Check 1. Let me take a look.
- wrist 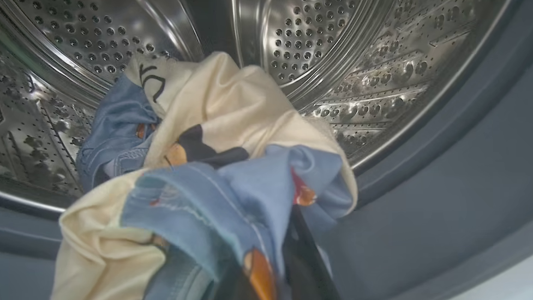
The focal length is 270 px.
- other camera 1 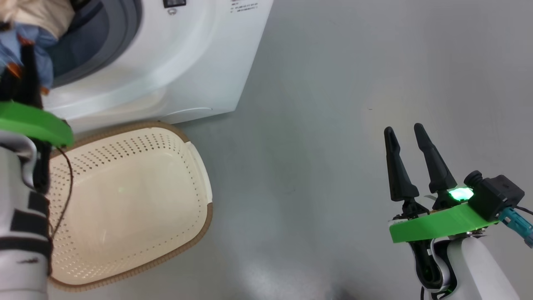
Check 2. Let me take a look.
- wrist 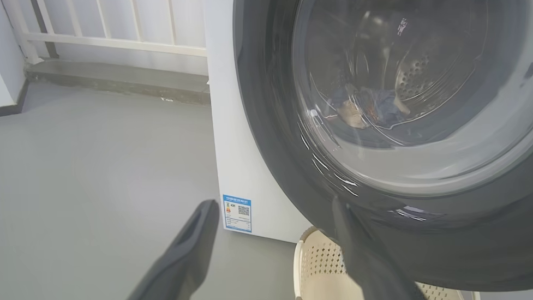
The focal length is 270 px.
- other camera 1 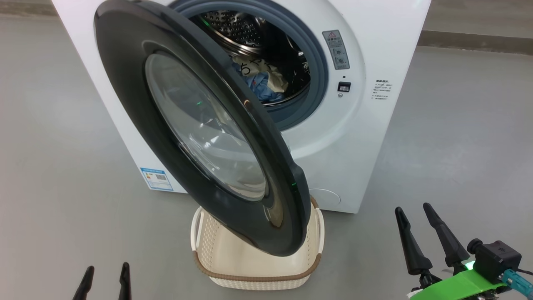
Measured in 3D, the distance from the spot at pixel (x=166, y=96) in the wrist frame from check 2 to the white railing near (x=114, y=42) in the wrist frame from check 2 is 0.383 meters.
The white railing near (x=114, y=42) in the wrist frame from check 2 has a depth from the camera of 1.462 meters.
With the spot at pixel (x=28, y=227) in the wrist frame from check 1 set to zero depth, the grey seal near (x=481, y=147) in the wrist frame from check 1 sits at -0.024 meters.
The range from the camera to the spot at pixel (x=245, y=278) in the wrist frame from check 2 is 0.582 meters.
